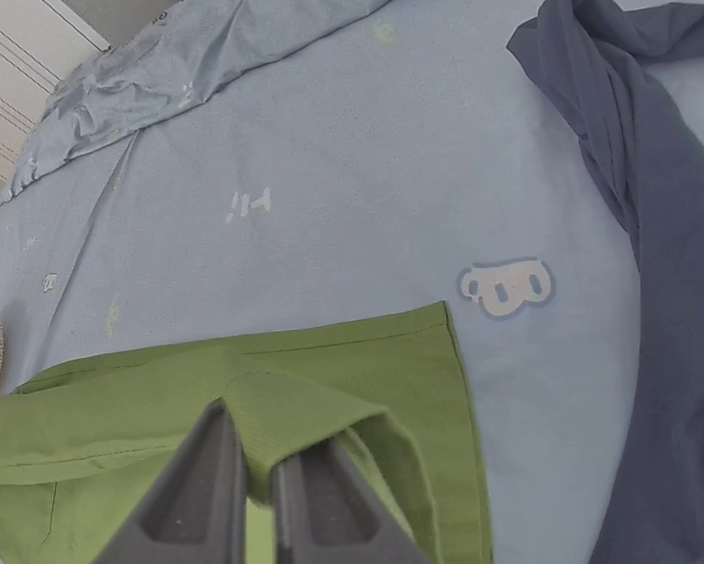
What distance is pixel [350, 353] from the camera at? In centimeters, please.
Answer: about 24.2 cm
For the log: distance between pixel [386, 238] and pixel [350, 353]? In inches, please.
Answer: about 3.2 in
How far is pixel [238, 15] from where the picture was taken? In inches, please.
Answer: about 16.4 in
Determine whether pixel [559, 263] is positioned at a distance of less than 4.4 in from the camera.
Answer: no
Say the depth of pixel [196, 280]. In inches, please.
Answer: about 12.9 in
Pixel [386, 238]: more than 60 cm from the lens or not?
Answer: no
